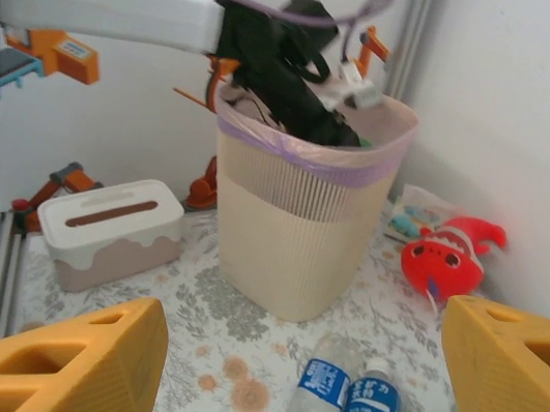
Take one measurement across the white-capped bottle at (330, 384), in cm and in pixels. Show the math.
Physical size: about 5.3 cm
Edges: (304, 372), (346, 391)
Apparent size = sqrt((346 - 304)^2 + (391 - 372)^2) = 46 px
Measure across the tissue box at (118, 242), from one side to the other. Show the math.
Physical size: about 14.4 cm
Edges: (102, 188), (129, 275)
Apparent size = sqrt((129 - 102)^2 + (275 - 188)^2) = 91 px
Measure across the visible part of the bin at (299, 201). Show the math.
Physical size: about 22.6 cm
Edges: (218, 205), (381, 210)
Apparent size = sqrt((381 - 218)^2 + (210 - 205)^2) = 163 px
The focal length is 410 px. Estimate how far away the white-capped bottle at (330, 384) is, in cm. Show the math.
Distance = focal length * physical size / apparent size = 410 * 5.3 / 46 = 47.2 cm
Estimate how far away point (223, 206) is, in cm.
57.9
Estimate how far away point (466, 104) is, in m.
0.800
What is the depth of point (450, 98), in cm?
83.7
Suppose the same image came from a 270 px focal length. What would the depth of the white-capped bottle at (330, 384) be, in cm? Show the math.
Distance = focal length * physical size / apparent size = 270 * 5.3 / 46 = 31.1 cm
